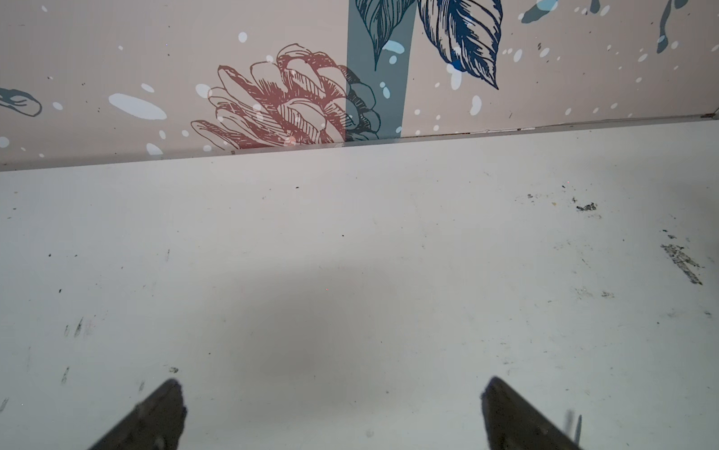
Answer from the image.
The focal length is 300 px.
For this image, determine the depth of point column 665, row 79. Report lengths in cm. 51.2 centimetres.
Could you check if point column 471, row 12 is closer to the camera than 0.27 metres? No.
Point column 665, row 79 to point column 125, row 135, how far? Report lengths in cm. 80.8 centimetres.
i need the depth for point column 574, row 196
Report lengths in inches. 15.7 inches.
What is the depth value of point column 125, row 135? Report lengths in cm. 38.8 centimetres.
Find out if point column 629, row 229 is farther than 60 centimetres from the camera No.
